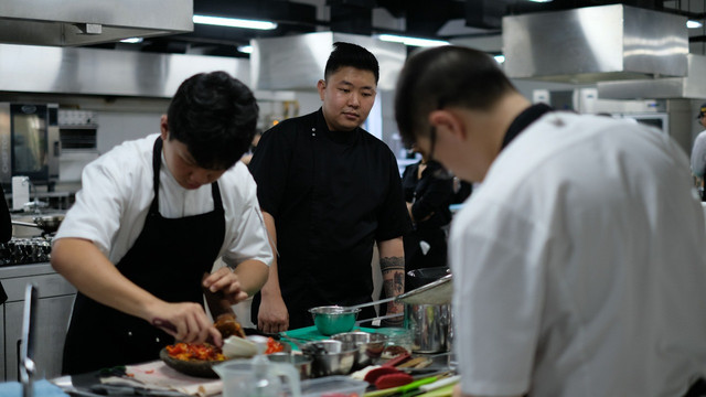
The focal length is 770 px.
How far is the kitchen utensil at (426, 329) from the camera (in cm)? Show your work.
Endpoints: (427, 304), (427, 353)
Real span ≈ 12.8 cm
Apparent span = 353 − 304 = 49 px
Distance from the camera = focal length × real span / apparent span = 770 × 12.8 / 49 = 201.1 cm
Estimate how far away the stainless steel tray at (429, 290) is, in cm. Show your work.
Endpoints: (397, 301), (452, 277)
Real span ≈ 15.6 cm
Apparent span = √((452 − 397)² + (301 − 277)²) = 60 px
Distance from the camera = focal length × real span / apparent span = 770 × 15.6 / 60 = 200.2 cm
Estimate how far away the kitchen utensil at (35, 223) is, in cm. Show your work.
Endpoints: (11, 222), (63, 219)
Real span ≈ 27.1 cm
Apparent span = √((63 − 11)² + (222 − 219)²) = 52 px
Distance from the camera = focal length × real span / apparent span = 770 × 27.1 / 52 = 401.3 cm
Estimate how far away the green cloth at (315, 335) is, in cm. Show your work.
Endpoints: (290, 346), (374, 328)
Real span ≈ 24.6 cm
Apparent span = √((374 − 290)² + (346 − 328)²) = 86 px
Distance from the camera = focal length × real span / apparent span = 770 × 24.6 / 86 = 220.3 cm
